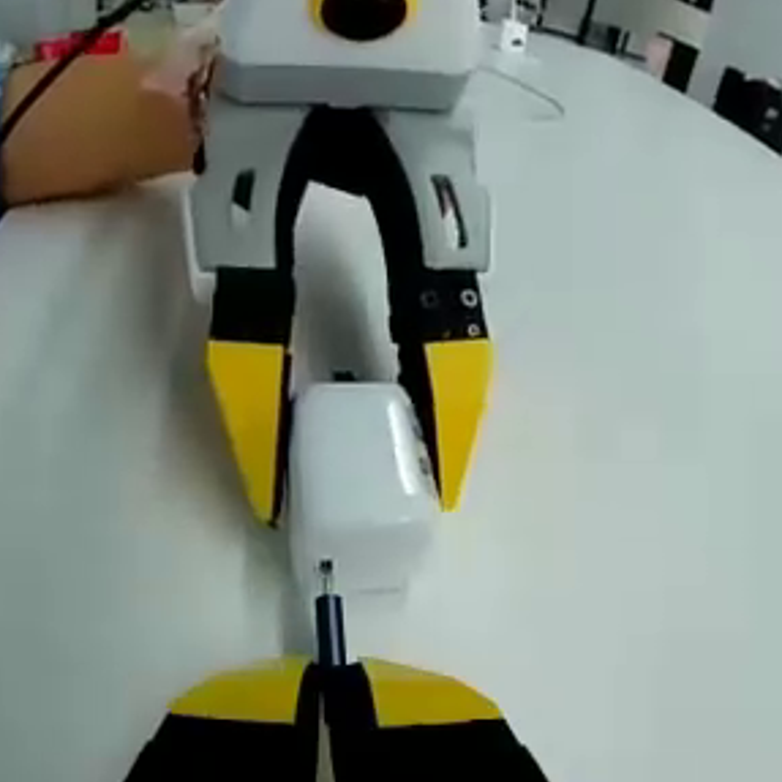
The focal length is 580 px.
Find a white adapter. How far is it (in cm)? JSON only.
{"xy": [361, 491], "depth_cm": 13.9}
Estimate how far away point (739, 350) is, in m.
0.27
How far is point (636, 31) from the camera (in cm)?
452.4
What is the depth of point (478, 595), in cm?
15.8
